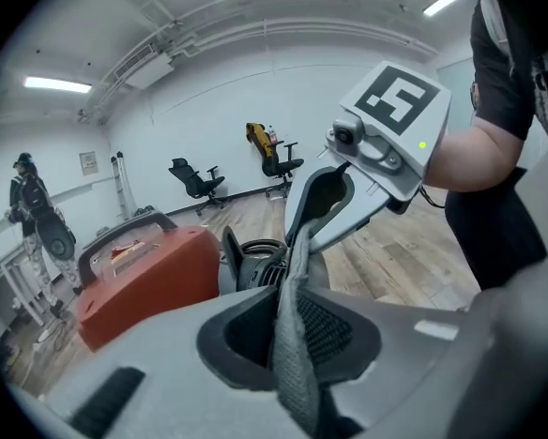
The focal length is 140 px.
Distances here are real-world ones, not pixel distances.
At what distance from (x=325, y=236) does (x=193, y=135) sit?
3.25 m

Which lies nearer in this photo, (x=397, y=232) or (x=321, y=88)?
(x=397, y=232)

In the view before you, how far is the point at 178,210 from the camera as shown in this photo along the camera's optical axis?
303.3 centimetres

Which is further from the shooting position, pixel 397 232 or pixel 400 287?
pixel 397 232

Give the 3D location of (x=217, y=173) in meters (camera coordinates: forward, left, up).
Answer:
(2.667, 1.142, 0.929)

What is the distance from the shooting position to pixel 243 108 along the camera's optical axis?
2.18 meters

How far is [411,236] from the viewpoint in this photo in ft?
2.03

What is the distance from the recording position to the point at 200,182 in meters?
2.33

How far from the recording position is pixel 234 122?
2.28 meters

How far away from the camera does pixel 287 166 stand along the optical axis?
204.9 cm

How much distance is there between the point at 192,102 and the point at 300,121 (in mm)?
2162

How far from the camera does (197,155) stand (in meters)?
2.53

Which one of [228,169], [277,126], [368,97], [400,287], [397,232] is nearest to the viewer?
[368,97]

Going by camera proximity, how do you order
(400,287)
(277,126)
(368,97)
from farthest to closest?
(277,126), (400,287), (368,97)

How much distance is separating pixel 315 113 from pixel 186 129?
2540 mm

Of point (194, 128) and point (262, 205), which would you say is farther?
point (194, 128)

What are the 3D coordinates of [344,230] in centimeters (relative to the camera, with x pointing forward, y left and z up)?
(11.8, -6.3, -1.0)

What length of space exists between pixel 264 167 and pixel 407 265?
2.07 metres

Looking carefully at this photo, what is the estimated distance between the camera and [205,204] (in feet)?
8.54

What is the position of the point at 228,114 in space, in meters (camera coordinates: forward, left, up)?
(2.226, 0.862, 1.946)

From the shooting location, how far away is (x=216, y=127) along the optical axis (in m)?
2.31

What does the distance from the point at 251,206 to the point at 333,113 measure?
7.538ft

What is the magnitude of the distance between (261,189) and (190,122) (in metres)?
1.99
